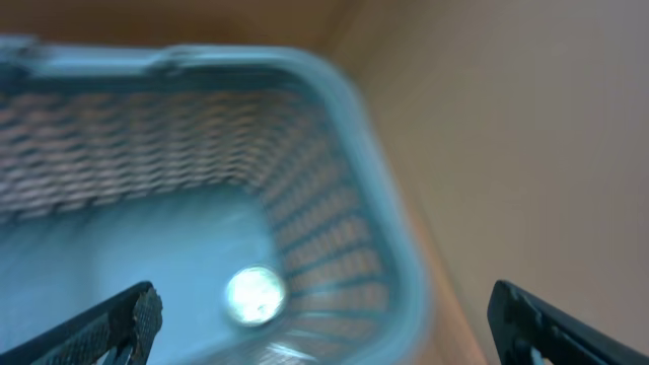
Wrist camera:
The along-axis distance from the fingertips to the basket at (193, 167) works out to 32 cm.
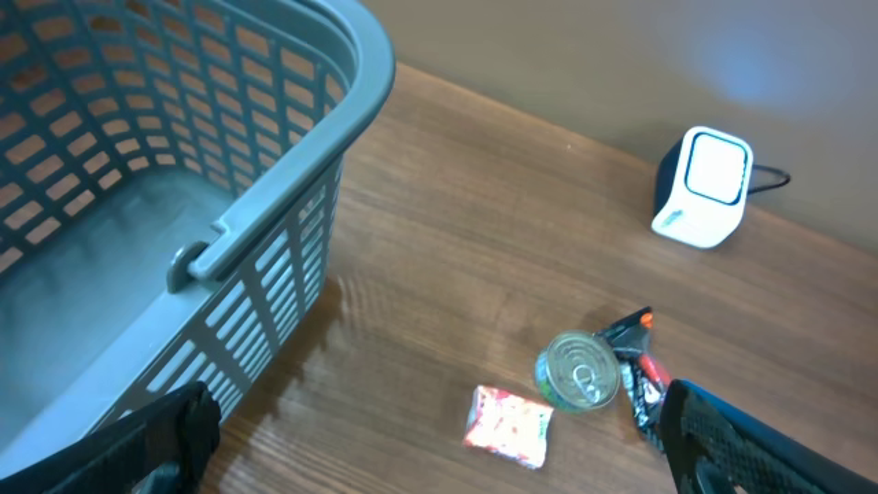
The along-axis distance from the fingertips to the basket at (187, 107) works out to 31 cm.
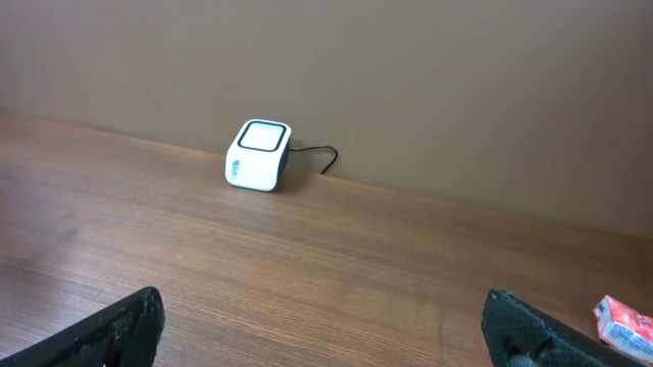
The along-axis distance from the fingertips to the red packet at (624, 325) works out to 17 cm.
